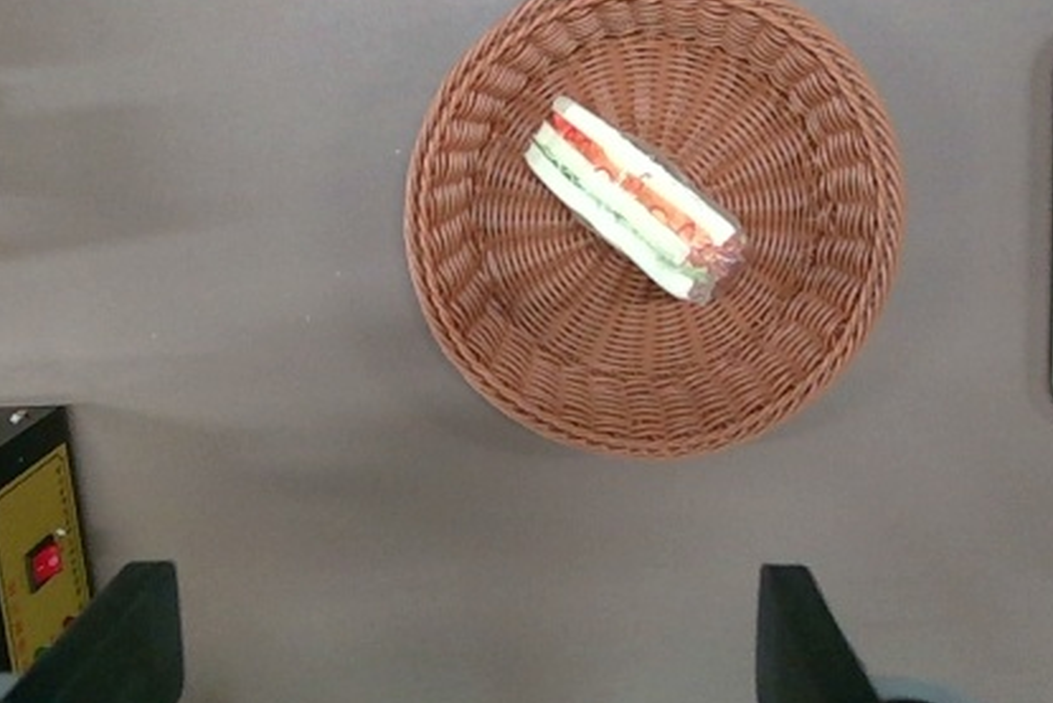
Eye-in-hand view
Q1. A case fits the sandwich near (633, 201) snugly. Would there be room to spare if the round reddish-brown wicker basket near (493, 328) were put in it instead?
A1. no

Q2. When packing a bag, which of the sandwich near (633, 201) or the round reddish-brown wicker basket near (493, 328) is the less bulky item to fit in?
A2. the sandwich

